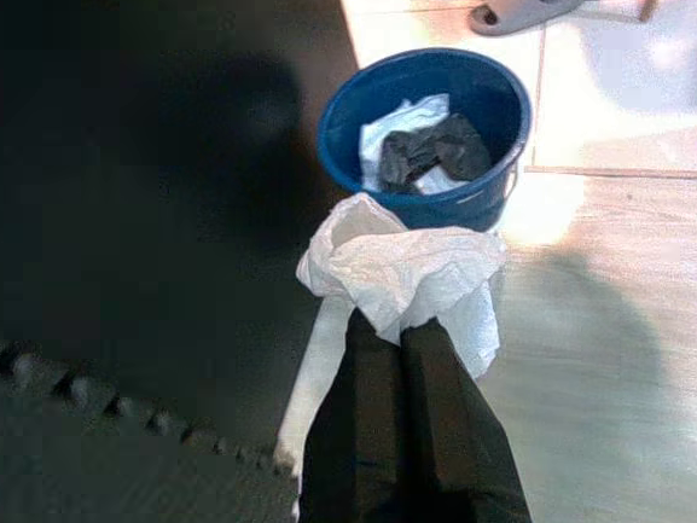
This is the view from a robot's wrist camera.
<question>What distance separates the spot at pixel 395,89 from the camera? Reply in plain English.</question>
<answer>The spot at pixel 395,89 lies at roughly 72.9 centimetres from the camera.</answer>
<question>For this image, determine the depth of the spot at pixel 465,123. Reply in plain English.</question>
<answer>The estimated depth of the spot at pixel 465,123 from the camera is 72.4 centimetres.</answer>
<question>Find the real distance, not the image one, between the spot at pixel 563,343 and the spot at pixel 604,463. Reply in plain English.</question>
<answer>The straight-line distance between the spot at pixel 563,343 and the spot at pixel 604,463 is 16.4 centimetres.</answer>
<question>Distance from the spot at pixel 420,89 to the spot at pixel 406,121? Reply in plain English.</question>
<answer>Going straight from the spot at pixel 406,121 to the spot at pixel 420,89 covers 6.7 centimetres.</answer>
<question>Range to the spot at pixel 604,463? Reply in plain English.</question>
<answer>In this image, the depth of the spot at pixel 604,463 is roughly 61.6 centimetres.</answer>
